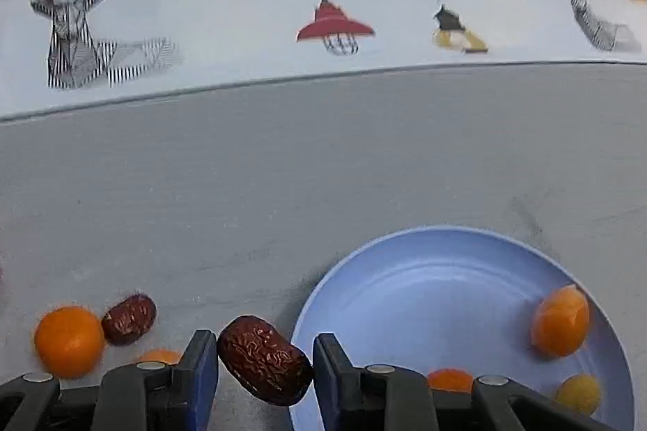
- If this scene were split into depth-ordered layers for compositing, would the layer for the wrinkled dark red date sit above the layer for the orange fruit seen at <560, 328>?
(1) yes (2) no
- (1)
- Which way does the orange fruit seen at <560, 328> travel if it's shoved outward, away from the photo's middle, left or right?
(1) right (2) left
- (1)
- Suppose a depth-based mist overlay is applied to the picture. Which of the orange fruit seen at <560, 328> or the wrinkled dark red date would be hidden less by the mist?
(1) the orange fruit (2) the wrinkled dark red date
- (2)
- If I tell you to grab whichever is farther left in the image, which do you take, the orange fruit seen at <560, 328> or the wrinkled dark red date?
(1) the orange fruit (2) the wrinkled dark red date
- (2)
